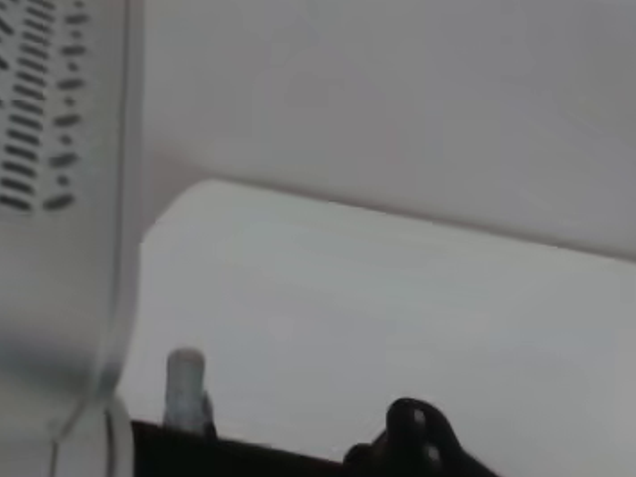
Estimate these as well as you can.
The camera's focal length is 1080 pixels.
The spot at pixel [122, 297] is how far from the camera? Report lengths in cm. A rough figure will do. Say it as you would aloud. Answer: Fourteen centimetres.
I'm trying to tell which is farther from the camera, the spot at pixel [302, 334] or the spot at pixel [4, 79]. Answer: The spot at pixel [302, 334].
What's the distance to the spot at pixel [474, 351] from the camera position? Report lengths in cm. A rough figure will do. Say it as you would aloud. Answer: Fifty-three centimetres.
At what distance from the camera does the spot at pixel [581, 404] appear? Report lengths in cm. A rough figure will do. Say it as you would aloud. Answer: Forty-eight centimetres.
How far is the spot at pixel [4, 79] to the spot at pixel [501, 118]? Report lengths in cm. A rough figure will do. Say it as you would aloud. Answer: Thirty-five centimetres.
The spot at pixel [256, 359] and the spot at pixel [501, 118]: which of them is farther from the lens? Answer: The spot at pixel [256, 359].
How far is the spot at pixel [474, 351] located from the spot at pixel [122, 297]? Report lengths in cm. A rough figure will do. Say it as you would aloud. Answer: Forty-one centimetres.
